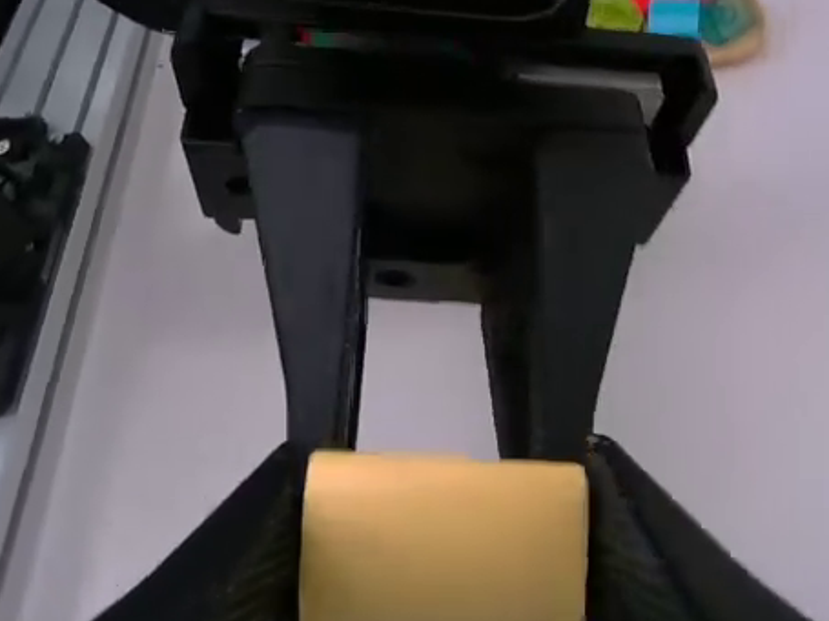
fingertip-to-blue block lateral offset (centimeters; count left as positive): -15.2
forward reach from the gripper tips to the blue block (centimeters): 41.0
